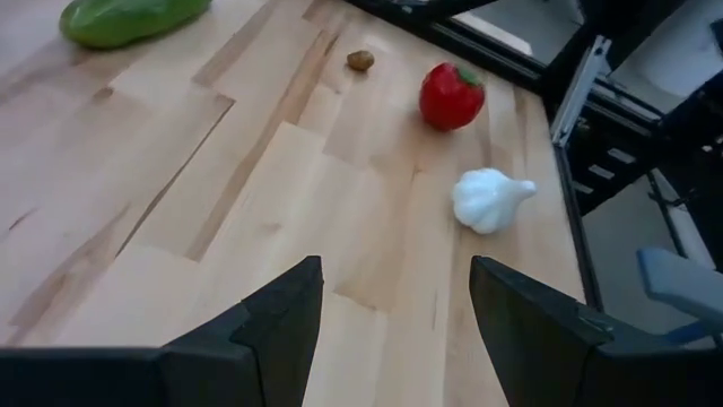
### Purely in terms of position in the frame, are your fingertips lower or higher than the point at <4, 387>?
higher

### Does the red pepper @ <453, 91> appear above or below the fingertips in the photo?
above

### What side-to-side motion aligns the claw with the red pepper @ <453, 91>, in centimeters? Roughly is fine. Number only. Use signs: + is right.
+8

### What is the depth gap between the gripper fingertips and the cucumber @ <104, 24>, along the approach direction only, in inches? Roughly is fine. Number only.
9

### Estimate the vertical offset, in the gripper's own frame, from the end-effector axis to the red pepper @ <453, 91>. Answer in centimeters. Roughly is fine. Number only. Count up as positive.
+4

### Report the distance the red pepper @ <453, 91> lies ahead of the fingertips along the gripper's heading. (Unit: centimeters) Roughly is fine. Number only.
29

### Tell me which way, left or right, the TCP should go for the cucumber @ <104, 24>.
left

